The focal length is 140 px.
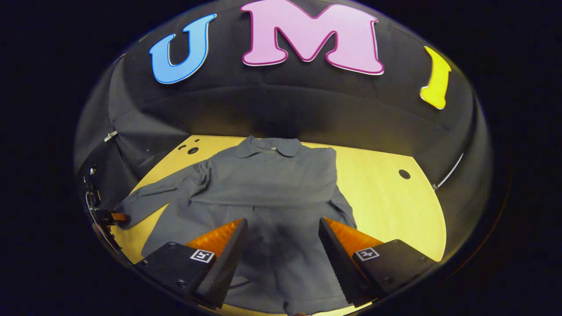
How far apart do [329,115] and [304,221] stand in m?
0.36

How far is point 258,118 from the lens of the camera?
0.47 metres

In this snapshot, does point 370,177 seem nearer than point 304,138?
Yes

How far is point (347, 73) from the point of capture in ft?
0.88

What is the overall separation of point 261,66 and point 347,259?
43.7cm

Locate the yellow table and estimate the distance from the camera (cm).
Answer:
(386,206), 28.6 cm

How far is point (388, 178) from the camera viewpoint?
1.210ft

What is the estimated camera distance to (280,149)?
49.8 centimetres

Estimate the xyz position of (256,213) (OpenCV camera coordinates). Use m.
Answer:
(-0.055, 0.129, 0.290)

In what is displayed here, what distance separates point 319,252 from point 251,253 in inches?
4.99

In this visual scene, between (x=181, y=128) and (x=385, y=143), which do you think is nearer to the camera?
(x=385, y=143)

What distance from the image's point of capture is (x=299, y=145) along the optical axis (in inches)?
20.17

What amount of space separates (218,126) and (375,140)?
64.2 cm

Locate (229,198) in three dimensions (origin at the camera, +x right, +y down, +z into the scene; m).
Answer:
(-0.126, 0.100, 0.316)

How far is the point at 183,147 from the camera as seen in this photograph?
57.3cm

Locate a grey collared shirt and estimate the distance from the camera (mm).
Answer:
[268,184], 368 mm

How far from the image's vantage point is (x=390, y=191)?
1.066 ft

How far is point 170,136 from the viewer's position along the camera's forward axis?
60.9 centimetres

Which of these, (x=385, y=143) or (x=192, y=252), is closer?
(x=192, y=252)
